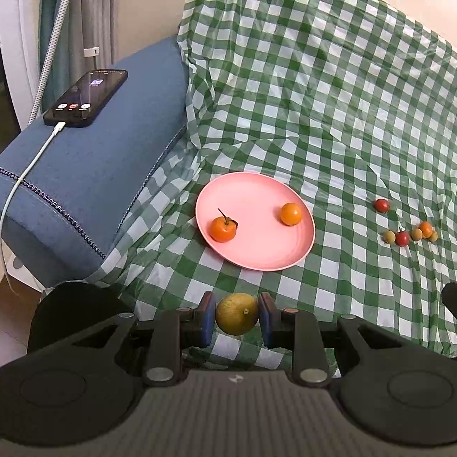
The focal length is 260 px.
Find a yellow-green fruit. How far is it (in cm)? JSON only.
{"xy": [238, 310], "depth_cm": 12.3}
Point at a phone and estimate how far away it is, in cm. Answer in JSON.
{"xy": [82, 102], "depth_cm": 27.2}
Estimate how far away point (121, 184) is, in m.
0.312
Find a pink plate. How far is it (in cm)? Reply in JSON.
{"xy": [263, 245], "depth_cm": 41.1}
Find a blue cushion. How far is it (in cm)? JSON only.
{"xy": [93, 170], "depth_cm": 26.2}
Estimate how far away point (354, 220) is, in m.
0.491
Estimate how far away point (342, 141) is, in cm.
60.3
